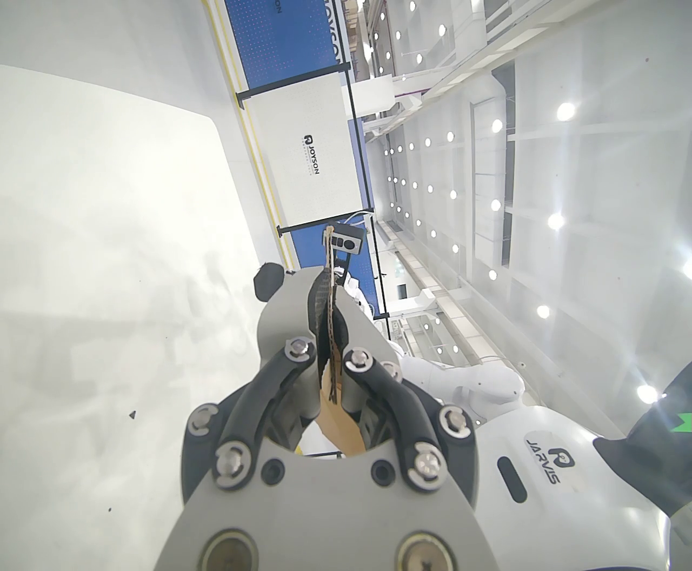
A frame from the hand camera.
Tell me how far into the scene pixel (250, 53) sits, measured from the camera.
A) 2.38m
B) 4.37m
A

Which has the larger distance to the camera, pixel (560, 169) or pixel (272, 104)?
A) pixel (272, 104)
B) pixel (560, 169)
B

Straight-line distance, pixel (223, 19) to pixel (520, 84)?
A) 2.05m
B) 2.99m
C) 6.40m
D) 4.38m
D

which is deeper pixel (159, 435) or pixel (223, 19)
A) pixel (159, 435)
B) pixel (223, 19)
B

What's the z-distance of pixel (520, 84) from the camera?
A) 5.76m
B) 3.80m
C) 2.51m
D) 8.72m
B

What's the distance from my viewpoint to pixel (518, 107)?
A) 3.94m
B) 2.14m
A

